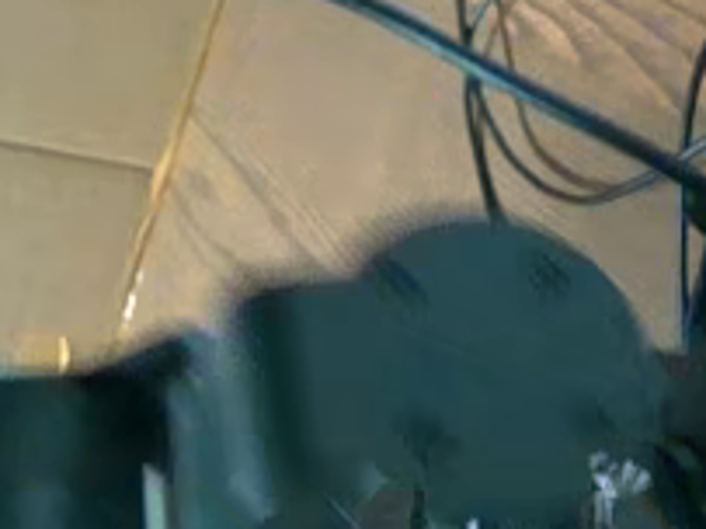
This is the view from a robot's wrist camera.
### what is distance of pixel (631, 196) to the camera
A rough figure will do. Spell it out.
four hundred eighty-five millimetres

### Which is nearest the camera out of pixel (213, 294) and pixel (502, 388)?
pixel (502, 388)

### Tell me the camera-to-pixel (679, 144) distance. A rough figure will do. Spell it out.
four hundred sixty-two millimetres

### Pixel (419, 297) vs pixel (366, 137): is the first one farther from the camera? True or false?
false

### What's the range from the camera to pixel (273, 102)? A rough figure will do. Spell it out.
eight hundred fifty millimetres

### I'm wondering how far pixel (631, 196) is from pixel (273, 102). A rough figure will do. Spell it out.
four hundred seventeen millimetres

